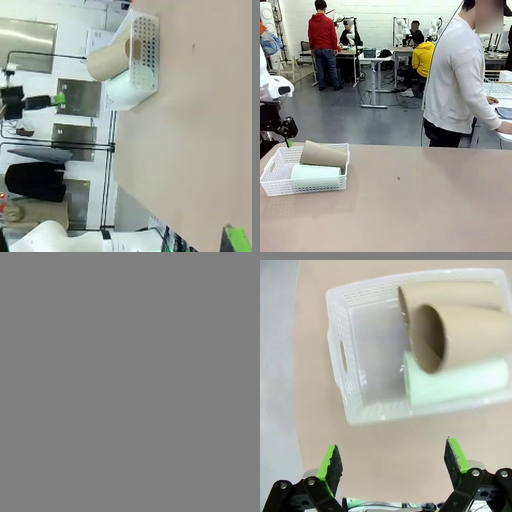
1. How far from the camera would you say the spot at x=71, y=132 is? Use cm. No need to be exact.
~420 cm
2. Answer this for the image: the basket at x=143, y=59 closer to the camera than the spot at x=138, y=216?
Yes
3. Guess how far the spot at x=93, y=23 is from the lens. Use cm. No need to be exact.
~432 cm
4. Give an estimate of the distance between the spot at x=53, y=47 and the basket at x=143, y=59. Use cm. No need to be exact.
~350 cm
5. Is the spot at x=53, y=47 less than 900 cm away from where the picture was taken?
Yes
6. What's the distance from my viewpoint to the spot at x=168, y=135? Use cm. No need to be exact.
~81 cm
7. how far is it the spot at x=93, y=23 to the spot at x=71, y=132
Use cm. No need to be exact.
~126 cm
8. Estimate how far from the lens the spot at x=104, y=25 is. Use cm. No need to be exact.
~435 cm
